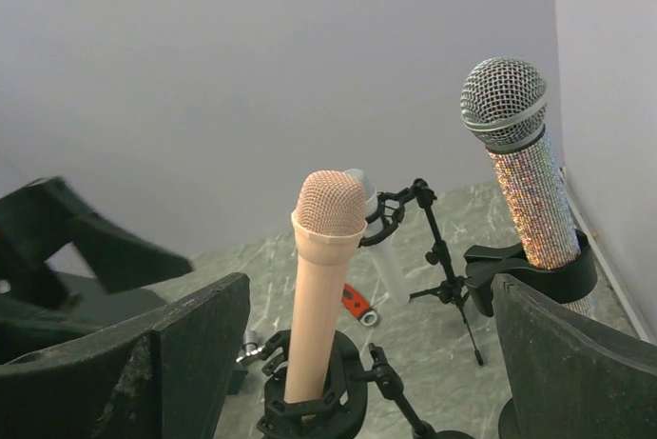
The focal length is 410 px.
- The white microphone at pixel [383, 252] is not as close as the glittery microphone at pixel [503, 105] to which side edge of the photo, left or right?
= right
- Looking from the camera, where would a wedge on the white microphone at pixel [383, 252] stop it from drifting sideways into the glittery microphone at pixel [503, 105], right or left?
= right
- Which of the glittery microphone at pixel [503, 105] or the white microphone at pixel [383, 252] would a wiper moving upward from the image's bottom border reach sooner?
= the white microphone
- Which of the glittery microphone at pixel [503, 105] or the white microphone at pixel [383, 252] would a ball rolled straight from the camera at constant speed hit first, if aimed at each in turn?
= the glittery microphone
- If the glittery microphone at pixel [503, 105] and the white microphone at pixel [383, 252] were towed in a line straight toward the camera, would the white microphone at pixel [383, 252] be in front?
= no
